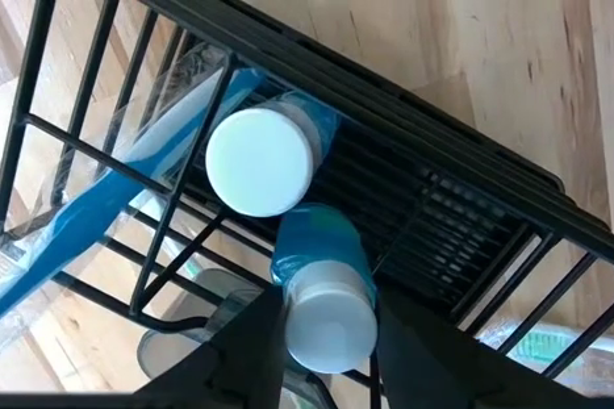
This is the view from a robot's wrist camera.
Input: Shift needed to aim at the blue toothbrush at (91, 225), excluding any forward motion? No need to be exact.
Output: The move is 2 inches left and 1 inch up.
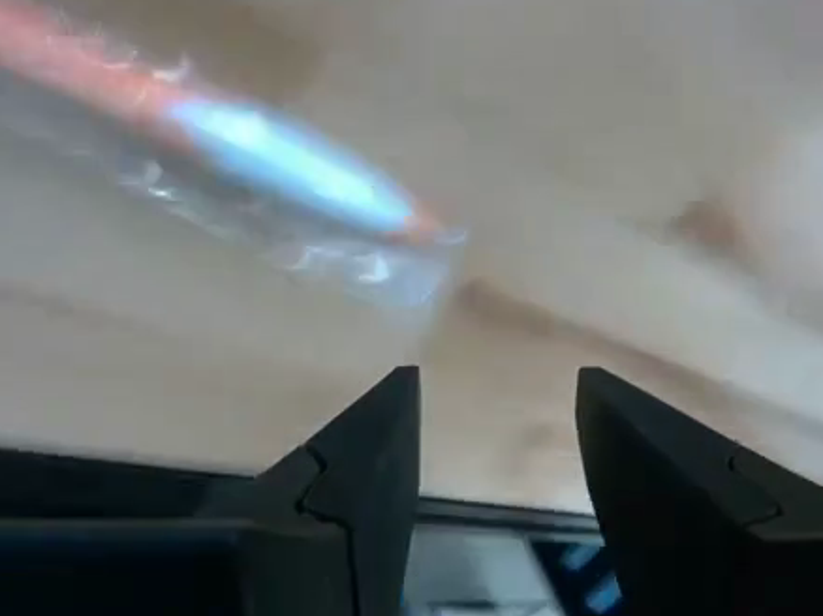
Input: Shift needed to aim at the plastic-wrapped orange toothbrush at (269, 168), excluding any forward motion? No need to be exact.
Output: The move is 2 inches left and 1 inch up.
